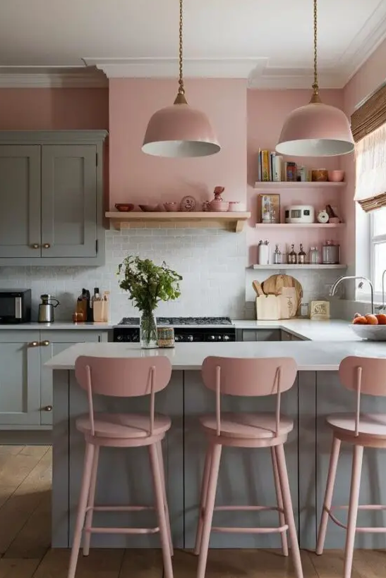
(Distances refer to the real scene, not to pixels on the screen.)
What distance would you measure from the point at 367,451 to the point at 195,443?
0.80 m

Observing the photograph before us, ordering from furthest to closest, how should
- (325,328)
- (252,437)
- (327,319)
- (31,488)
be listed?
(327,319), (325,328), (31,488), (252,437)

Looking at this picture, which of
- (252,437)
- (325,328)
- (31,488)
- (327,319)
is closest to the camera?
(252,437)

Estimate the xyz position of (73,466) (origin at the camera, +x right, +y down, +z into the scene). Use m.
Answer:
(-0.55, 0.82, 2.98)

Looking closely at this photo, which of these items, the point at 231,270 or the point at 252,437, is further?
the point at 231,270

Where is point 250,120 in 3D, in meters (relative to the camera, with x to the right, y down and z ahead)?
(0.50, -1.47, 5.65)

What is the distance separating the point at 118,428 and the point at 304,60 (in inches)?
146

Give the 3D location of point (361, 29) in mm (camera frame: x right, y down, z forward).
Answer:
(1174, -1806, 4523)

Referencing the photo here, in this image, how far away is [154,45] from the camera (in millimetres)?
4817

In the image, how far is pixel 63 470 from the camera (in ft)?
9.77

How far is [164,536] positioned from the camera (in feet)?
8.54

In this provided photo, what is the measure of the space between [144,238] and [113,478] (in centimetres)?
285

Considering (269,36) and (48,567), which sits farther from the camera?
(269,36)

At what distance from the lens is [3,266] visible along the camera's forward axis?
17.7 ft

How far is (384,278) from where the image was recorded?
4843 mm

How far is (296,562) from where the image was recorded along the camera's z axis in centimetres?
259

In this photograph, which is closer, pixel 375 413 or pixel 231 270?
pixel 375 413

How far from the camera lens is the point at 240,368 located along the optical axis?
8.34 ft

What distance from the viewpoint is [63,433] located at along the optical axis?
9.77 feet

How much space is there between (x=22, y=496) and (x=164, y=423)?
148 cm

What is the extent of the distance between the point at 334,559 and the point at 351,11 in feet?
10.9

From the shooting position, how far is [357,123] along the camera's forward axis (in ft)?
16.8

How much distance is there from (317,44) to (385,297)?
195cm
